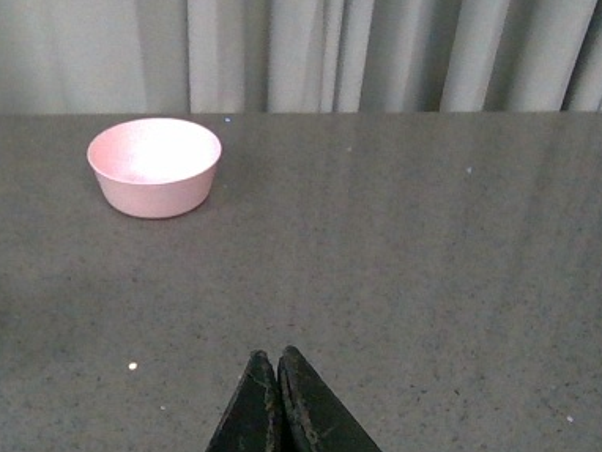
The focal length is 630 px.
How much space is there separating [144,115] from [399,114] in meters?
0.293

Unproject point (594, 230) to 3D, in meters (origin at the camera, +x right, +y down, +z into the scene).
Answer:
(0.250, 0.004, 0.571)

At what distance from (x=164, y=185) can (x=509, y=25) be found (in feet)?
1.424

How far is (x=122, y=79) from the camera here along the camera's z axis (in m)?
0.682

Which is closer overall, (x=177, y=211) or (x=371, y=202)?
(x=177, y=211)

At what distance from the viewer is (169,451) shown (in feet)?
1.154

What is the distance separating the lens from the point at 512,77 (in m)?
0.752

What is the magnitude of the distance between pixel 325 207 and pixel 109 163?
20.4 centimetres

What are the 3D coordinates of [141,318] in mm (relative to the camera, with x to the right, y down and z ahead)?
(-114, 66, 436)

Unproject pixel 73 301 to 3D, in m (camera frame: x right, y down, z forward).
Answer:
(-0.167, 0.056, 0.443)

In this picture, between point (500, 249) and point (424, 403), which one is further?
point (500, 249)

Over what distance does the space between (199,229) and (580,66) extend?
491 mm

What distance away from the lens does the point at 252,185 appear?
0.592 m

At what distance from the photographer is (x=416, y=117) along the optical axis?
2.429 ft

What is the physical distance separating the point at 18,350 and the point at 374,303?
0.253 m

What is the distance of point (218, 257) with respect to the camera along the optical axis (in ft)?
1.641

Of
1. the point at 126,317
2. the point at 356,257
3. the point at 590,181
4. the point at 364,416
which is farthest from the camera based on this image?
the point at 590,181

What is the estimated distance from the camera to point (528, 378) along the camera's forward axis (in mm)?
423

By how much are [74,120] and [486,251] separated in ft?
1.485

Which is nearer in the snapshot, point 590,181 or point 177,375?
point 177,375

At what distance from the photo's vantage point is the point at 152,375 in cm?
39.4

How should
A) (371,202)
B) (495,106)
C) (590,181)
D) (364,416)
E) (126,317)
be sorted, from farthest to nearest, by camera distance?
(495,106), (590,181), (371,202), (126,317), (364,416)

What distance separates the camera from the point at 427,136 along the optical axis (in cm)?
70.0
